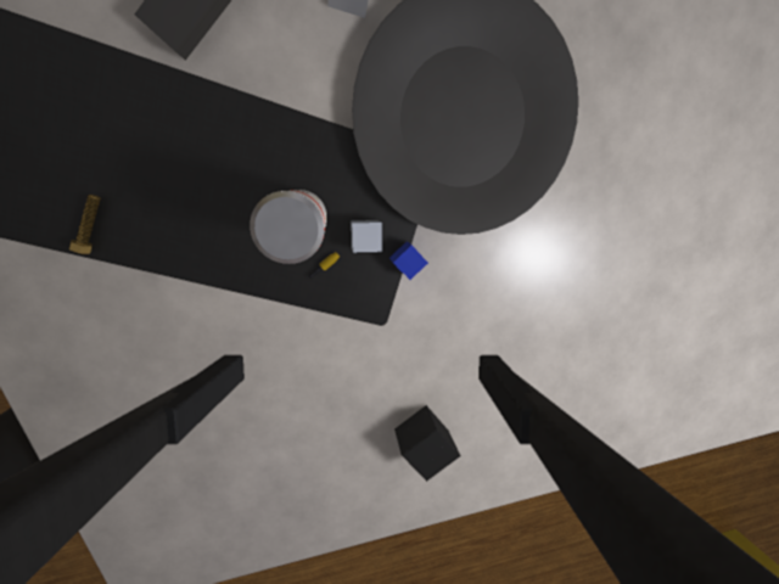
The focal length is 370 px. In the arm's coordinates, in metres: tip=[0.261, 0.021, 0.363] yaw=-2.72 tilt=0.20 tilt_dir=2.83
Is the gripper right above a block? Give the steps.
Block: pixel (409, 260)
Spot straight below the gripper: (341, 245)
Offset right in the picture ~ 0.072 m
Offset up in the picture ~ -0.014 m
Picture right, in the arm's axes = (cos(yaw), sin(yaw)) = (cos(-2.72), sin(-2.72)) = (-0.912, -0.409)
Picture up, in the arm's axes = (-sin(yaw), cos(yaw)) = (0.409, -0.912)
Move = offset right * picture right + offset up * picture up = 0.072 * (-0.912, -0.409) + (-0.014) * (0.409, -0.912) = (-0.071, -0.017) m
Target = tip + move = (0.261, 0.021) + (-0.071, -0.017) = (0.190, 0.004) m
Distance to move = sqrt((-0.071)**2 + (-0.017)**2) = 0.073 m
Lined up (within 0.02 m)? 0.073 >= 0.02, so no
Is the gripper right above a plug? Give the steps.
Plug: pixel (325, 263)
Spot straight below the gripper: (341, 245)
Offset right in the picture ~ -0.018 m
Offset up in the picture ~ -0.017 m
Picture right, in the arm's axes = (cos(yaw), sin(yaw)) = (cos(-2.72), sin(-2.72)) = (-0.912, -0.409)
Picture up, in the arm's axes = (-sin(yaw), cos(yaw)) = (0.409, -0.912)
Move = offset right * picture right + offset up * picture up = -0.018 * (-0.912, -0.409) + (-0.017) * (0.409, -0.912) = (0.009, 0.023) m
Target = tip + move = (0.261, 0.021) + (0.009, 0.023) = (0.270, 0.044) m
Distance to move = sqrt(0.009**2 + 0.023**2) = 0.025 m
Lined up (within 0.02 m)? 0.025 >= 0.02, so no
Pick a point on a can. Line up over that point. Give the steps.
Can: pixel (289, 225)
Spot straight below the gripper: (341, 245)
Offset right in the picture ~ -0.040 m
Offset up in the picture ~ 0.035 m
Picture right, in the arm's axes = (cos(yaw), sin(yaw)) = (cos(-2.72), sin(-2.72)) = (-0.912, -0.409)
Picture up, in the arm's axes = (-sin(yaw), cos(yaw)) = (0.409, -0.912)
Move = offset right * picture right + offset up * picture up = -0.040 * (-0.912, -0.409) + 0.035 * (0.409, -0.912) = (0.051, -0.016) m
Target = tip + move = (0.261, 0.021) + (0.051, -0.016) = (0.312, 0.005) m
Distance to move = sqrt(0.051**2 + (-0.016)**2) = 0.053 m
Lined up before the move (within 0.02 m)? 0.053 >= 0.02, so no
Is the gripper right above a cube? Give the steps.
Cube: pixel (366, 236)
Spot straight below the gripper: (341, 245)
Offset right in the picture ~ 0.026 m
Offset up in the picture ~ 0.014 m
Picture right, in the arm's axes = (cos(yaw), sin(yaw)) = (cos(-2.72), sin(-2.72)) = (-0.912, -0.409)
Picture up, in the arm's axes = (-sin(yaw), cos(yaw)) = (0.409, -0.912)
Move = offset right * picture right + offset up * picture up = 0.026 * (-0.912, -0.409) + 0.014 * (0.409, -0.912) = (-0.018, -0.023) m
Target = tip + move = (0.261, 0.021) + (-0.018, -0.023) = (0.243, -0.002) m
Distance to move = sqrt((-0.018)**2 + (-0.023)**2) = 0.029 m
Lined up (within 0.02 m)? 0.029 >= 0.02, so no
